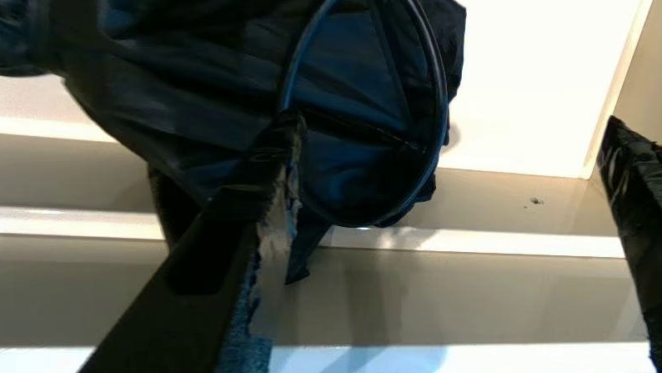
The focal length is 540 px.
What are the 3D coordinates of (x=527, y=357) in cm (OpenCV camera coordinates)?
(7.6, 6.6, 20.3)

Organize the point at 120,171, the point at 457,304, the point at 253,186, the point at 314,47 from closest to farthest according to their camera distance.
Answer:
the point at 253,186
the point at 314,47
the point at 457,304
the point at 120,171

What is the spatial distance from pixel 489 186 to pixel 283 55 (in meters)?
0.146

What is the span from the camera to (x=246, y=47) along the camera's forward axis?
18.0 cm

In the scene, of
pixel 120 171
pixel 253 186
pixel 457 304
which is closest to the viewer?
pixel 253 186

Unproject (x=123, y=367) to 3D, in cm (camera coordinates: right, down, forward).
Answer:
(-2.7, 2.3, 7.5)

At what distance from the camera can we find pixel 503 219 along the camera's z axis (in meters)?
0.255

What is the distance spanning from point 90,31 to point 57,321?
9.4 cm

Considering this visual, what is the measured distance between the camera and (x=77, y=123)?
0.890 ft

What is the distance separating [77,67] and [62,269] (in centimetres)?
7.5

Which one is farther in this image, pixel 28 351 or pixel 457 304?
pixel 457 304

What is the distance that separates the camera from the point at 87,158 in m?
0.261

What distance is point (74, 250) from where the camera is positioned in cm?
22.4

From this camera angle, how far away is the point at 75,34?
0.183m

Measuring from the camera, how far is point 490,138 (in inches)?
10.95

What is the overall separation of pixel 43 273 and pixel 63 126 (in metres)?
0.087

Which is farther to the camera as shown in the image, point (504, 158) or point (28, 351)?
point (504, 158)

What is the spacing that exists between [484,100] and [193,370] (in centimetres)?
22.6

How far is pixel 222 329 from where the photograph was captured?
0.080 m

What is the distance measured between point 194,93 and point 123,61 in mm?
24

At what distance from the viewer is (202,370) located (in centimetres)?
7.4

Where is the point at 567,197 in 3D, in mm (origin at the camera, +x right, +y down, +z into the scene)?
(128, 6, 279)

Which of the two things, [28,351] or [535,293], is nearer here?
[28,351]
